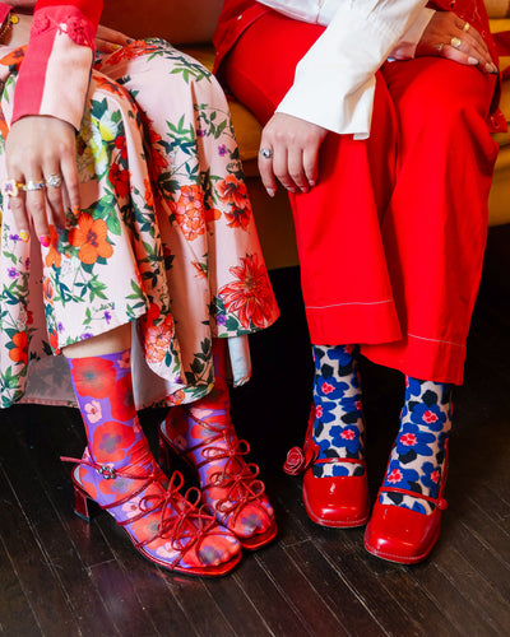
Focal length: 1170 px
1. I'm wondering whether the red patent mary jane heel at pixel (x=404, y=528) is less wide than 0.8 feet. Answer yes or no.
yes
2. What's the biggest dimension of the red patent shoe at pixel (x=157, y=516)? Use feet. Tell me briefly.
0.9 feet or so.
